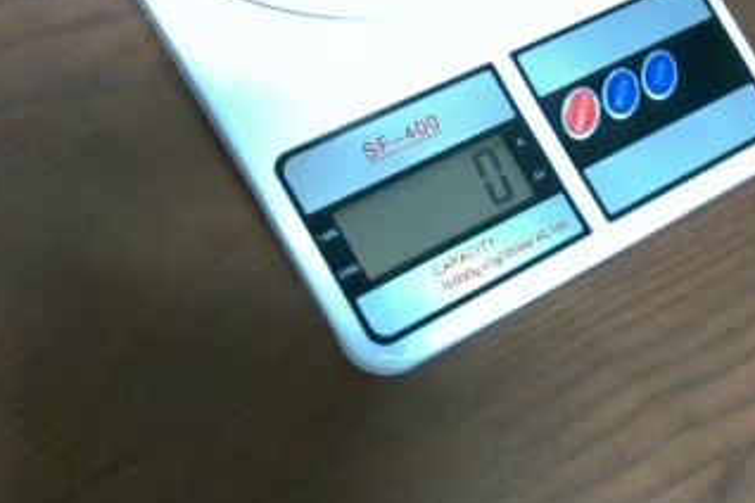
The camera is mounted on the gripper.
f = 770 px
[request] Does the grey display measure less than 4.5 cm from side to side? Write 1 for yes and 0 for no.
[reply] 1
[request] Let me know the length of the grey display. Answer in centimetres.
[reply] approximately 5.0 cm
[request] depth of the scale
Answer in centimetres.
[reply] approximately 21.1 cm
